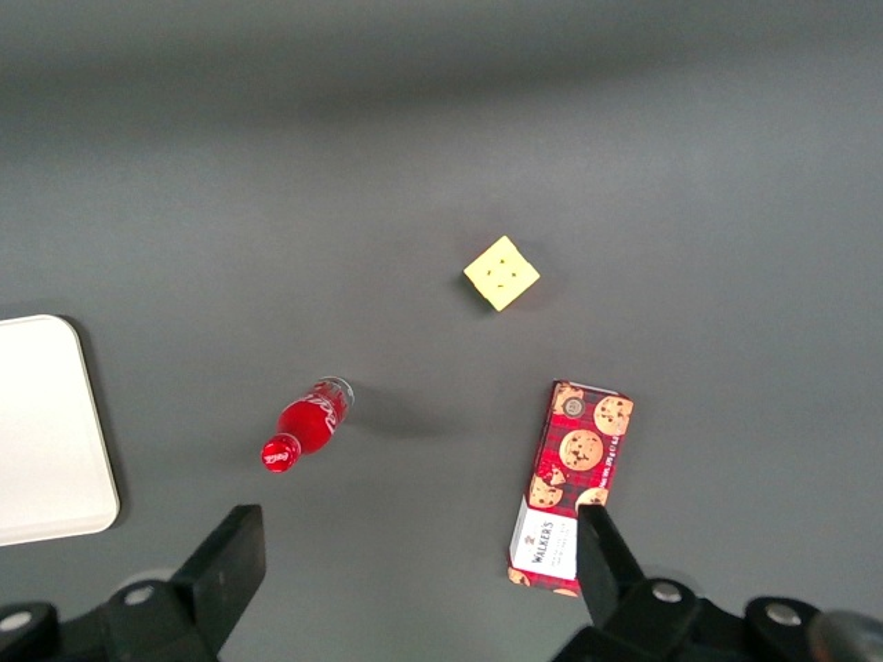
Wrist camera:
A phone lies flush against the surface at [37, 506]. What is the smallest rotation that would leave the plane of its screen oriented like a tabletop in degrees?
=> 0 degrees
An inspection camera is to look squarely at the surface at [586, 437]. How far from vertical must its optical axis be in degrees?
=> 1 degree
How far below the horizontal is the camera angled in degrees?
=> 82 degrees
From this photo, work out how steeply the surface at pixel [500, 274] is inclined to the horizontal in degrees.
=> 2 degrees
